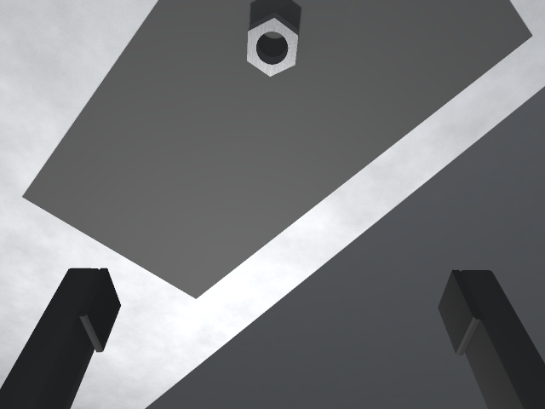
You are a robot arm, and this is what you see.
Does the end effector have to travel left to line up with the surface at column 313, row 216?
no
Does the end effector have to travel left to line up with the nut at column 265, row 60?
yes
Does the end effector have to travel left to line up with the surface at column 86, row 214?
yes
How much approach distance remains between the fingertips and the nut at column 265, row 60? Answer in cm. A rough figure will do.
25 centimetres
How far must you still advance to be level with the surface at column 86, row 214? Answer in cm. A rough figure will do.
26 centimetres
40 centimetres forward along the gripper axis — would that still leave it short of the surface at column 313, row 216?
no
